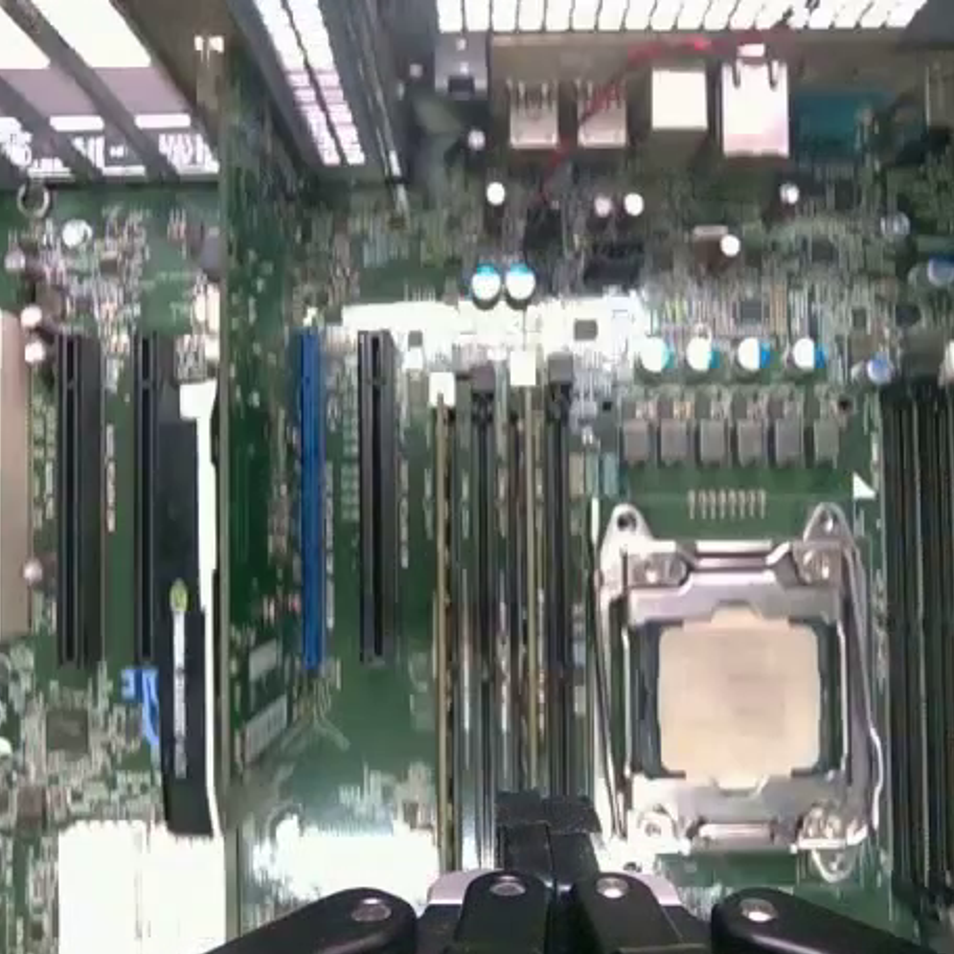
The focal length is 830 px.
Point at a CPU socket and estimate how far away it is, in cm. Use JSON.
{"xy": [741, 741], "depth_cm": 22.0}
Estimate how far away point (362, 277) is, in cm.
23.1
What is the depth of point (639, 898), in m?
0.114
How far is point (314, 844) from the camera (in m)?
0.226
